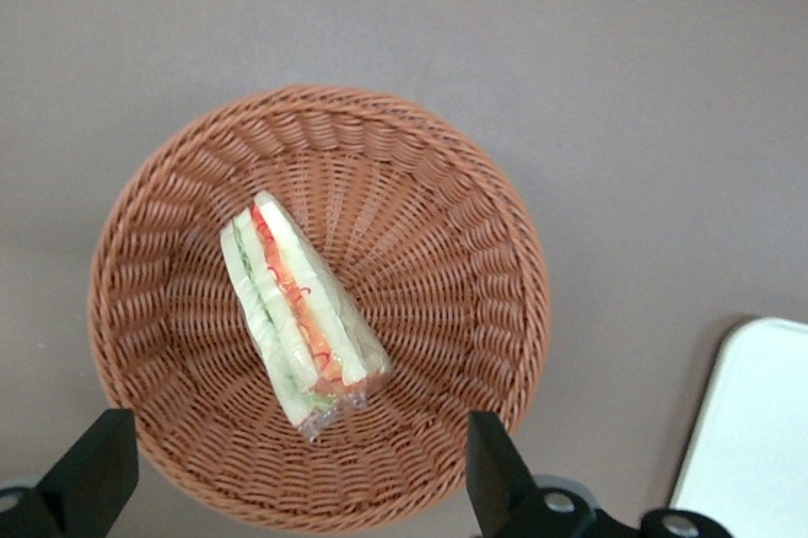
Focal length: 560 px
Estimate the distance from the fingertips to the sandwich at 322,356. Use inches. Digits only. 5.0
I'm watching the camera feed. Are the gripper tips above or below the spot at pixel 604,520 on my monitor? above
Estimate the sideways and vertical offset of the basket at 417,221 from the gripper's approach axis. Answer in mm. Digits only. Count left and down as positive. -61, -27
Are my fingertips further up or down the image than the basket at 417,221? down
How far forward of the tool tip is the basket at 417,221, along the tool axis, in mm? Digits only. 233
